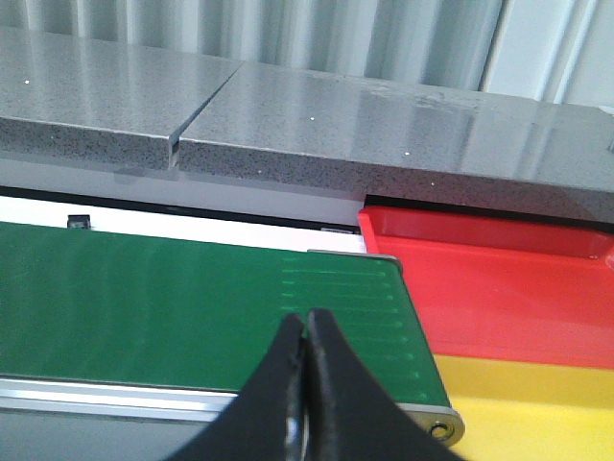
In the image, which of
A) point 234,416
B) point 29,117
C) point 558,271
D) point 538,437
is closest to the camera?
point 234,416

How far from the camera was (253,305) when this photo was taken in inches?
12.20

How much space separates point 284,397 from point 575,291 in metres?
0.524

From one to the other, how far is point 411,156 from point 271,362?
49.9 cm

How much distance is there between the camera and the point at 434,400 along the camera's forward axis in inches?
10.06

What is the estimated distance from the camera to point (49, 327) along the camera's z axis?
10.56 inches

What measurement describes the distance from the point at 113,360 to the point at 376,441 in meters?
0.224

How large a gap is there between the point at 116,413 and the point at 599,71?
1.147m

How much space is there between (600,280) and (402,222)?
228 mm

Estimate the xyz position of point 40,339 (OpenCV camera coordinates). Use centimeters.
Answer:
(-14.4, 6.5, 26.0)

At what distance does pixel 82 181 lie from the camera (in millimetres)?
549

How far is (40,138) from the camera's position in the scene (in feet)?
1.668

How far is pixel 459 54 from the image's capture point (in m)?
1.040

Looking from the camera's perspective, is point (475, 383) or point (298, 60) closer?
point (475, 383)

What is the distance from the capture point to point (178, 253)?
0.355 metres

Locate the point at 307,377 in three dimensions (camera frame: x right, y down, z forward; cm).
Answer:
(0.1, 3.0, 9.0)

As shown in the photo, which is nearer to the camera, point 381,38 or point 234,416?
point 234,416

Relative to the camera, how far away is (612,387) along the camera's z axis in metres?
0.353

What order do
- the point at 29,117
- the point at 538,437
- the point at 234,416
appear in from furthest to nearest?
the point at 29,117 > the point at 538,437 > the point at 234,416

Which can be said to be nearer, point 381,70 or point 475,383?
point 475,383

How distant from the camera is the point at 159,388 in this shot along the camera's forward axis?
241 millimetres

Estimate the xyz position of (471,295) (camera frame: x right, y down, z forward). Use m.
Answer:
(0.168, 0.076, 0.475)

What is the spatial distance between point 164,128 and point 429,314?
0.347 m
